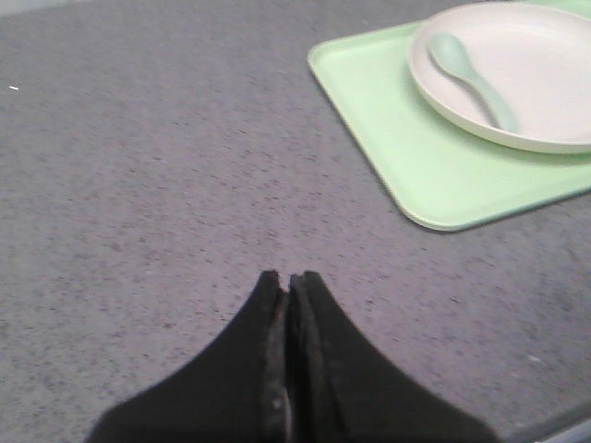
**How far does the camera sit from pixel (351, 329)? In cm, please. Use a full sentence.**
The z-distance from the camera to pixel (351, 329) is 9 cm.

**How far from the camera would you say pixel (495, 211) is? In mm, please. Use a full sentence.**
The camera sees pixel (495, 211) at a depth of 344 mm.

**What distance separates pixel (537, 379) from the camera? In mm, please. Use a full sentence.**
From the viewpoint of this photo, pixel (537, 379) is 268 mm away.

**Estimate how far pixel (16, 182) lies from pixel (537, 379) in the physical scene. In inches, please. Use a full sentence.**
Between pixel (537, 379) and pixel (16, 182), the distance is 17 in.

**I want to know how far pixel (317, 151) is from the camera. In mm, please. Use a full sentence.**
Pixel (317, 151) lies at roughly 407 mm from the camera.

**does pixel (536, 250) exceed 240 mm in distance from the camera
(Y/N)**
Y

